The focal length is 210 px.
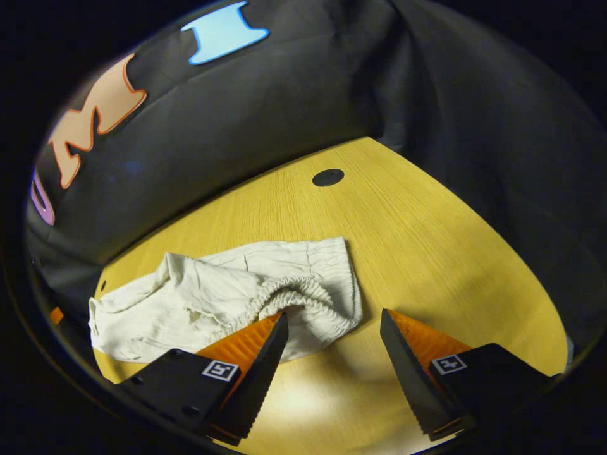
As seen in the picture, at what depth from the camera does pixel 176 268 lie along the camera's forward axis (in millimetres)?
252

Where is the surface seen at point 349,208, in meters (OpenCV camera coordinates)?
(0.062, -0.029, 0.271)

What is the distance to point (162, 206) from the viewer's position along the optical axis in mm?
414

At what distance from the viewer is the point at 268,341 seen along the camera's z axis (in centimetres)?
10.3

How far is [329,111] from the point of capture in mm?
357

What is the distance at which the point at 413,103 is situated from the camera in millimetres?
348

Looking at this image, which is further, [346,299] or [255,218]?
[255,218]

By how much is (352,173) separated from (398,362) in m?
0.32

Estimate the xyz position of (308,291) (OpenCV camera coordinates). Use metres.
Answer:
(0.004, 0.061, 0.164)

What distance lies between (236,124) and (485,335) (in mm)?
503

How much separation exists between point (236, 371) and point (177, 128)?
434 mm

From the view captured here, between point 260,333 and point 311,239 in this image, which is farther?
point 311,239

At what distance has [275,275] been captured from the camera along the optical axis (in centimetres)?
22.3

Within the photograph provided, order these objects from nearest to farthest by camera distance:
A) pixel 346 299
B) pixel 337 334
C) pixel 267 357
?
1. pixel 267 357
2. pixel 337 334
3. pixel 346 299

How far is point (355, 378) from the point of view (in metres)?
0.12

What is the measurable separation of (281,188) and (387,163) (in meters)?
0.20

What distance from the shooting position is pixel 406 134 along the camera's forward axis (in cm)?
41.2

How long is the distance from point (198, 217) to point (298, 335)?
369 millimetres

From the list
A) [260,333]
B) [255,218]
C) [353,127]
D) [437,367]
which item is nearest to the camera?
[437,367]

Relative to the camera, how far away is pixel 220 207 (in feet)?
1.31

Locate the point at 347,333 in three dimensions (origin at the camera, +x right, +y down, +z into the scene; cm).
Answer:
(3.6, 10.6, 15.4)

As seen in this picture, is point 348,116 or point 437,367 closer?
point 437,367

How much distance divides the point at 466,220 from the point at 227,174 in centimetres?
44.4
